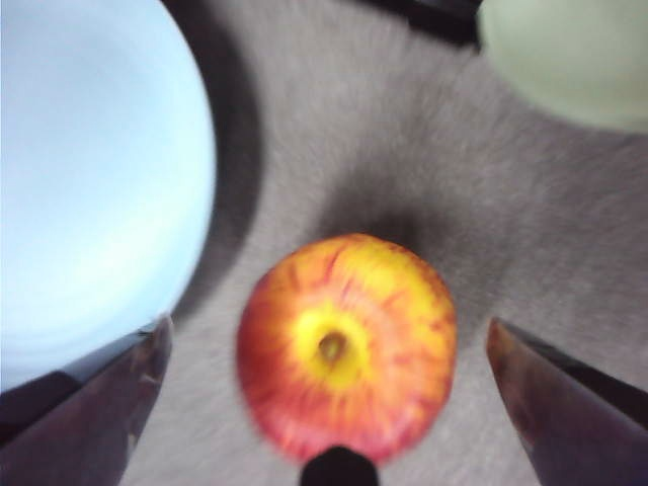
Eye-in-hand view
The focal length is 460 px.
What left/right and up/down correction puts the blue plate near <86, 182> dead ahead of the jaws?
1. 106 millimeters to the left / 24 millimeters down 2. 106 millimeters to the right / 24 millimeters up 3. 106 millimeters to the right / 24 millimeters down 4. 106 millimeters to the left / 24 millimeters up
4

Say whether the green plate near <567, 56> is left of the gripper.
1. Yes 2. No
2

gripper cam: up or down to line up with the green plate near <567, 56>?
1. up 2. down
1

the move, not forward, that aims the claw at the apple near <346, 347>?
4 millimeters to the right / 2 millimeters down.

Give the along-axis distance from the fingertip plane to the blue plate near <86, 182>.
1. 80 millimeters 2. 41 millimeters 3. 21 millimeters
1

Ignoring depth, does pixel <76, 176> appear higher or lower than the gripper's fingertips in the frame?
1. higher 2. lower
1

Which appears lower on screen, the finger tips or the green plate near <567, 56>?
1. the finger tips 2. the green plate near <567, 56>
1

